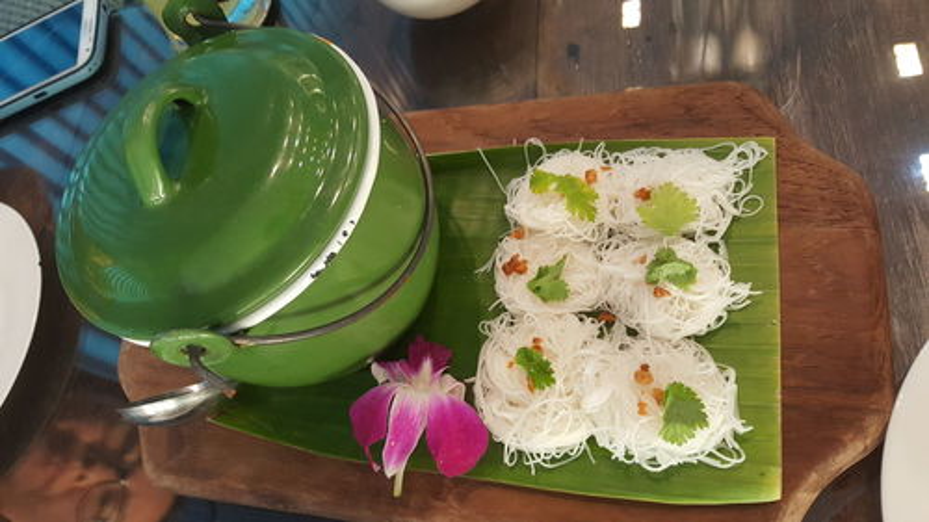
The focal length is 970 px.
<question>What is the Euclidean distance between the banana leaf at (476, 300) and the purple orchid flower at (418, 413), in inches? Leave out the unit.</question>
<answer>2.6</answer>
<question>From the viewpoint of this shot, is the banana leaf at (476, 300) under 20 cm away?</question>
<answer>no</answer>
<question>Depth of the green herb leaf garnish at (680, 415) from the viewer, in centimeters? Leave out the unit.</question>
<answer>40.1</answer>
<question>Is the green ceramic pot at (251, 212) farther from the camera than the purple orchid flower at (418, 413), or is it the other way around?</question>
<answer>purple orchid flower</answer>
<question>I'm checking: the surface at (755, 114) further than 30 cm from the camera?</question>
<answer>yes</answer>
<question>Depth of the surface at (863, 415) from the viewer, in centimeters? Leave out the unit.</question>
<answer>40.8</answer>
